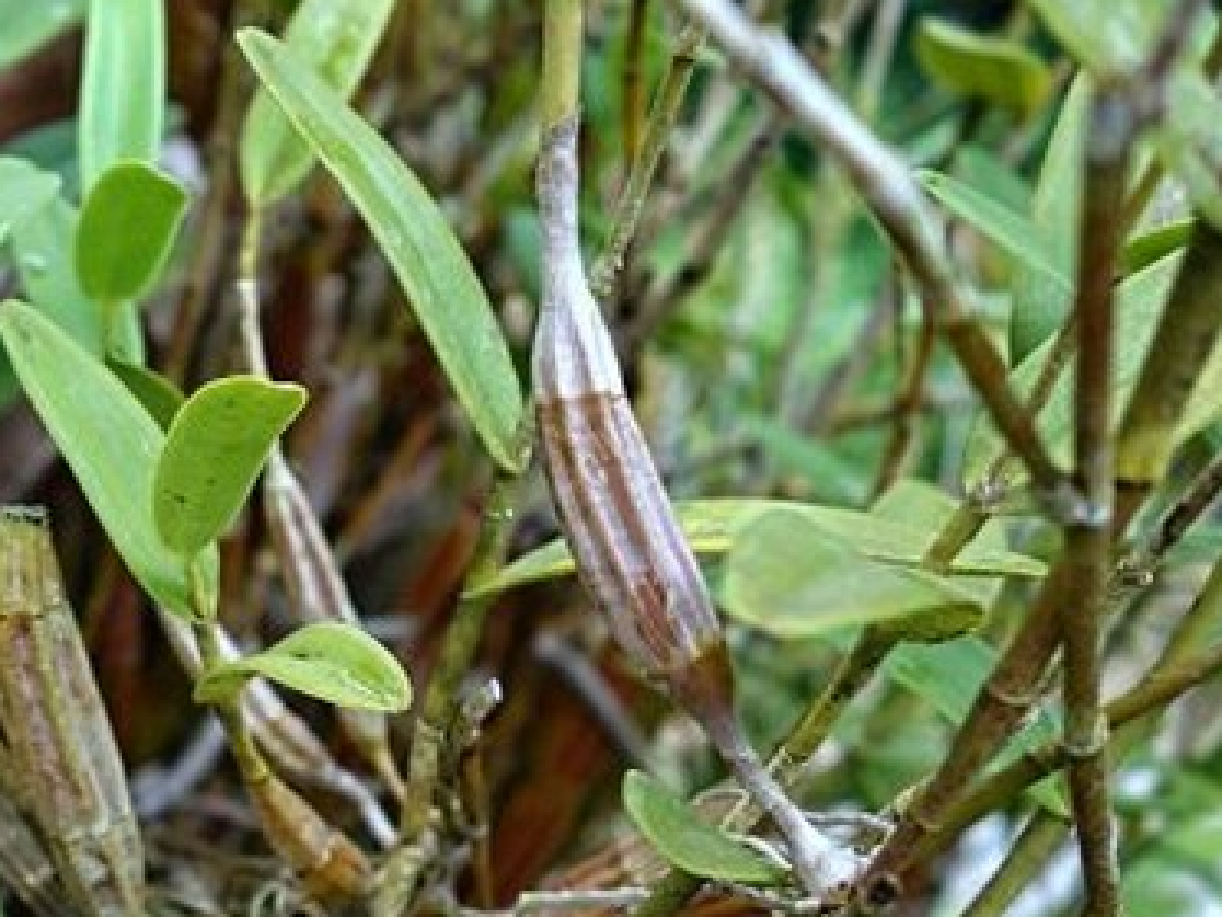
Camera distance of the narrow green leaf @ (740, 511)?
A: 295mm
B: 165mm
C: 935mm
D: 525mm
D: 525mm
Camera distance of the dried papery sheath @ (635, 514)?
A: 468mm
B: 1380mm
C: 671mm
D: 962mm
A: 468mm
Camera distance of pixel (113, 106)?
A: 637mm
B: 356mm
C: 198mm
A: 637mm
